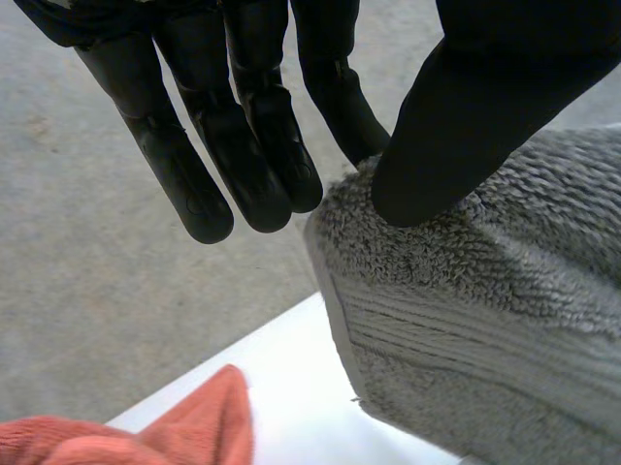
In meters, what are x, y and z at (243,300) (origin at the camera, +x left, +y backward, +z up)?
(0.111, -0.616, -0.105)

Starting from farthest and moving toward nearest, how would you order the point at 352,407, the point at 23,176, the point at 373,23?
the point at 373,23 > the point at 23,176 > the point at 352,407

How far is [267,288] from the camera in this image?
62.8cm

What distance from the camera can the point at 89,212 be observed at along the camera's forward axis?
539 millimetres

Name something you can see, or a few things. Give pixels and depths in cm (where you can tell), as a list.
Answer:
- towel [465, 292]
- orange cloth [165, 436]: 32.0 cm

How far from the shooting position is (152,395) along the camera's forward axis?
570mm

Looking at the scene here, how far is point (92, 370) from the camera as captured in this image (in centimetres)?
55.1

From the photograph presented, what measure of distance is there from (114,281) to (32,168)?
0.619 feet

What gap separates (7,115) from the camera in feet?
1.649

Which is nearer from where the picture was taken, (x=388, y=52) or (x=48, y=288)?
(x=48, y=288)

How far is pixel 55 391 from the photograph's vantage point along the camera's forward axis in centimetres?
53.7

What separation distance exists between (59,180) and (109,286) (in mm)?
163

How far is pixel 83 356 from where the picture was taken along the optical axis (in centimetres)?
54.7

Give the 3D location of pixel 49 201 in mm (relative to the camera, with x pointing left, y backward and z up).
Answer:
(362, -523, 48)

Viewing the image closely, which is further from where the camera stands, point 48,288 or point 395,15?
point 395,15

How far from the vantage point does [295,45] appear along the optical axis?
0.618 metres

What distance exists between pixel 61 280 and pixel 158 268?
12.9cm

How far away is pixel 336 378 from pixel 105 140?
17.86 inches
